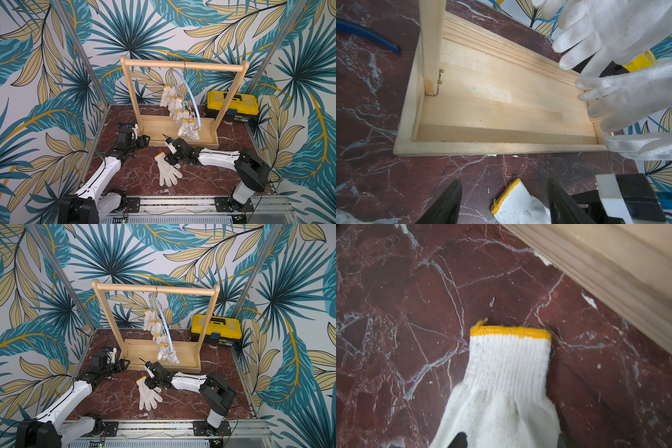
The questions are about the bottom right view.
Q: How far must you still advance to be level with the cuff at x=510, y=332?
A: 7.4 cm
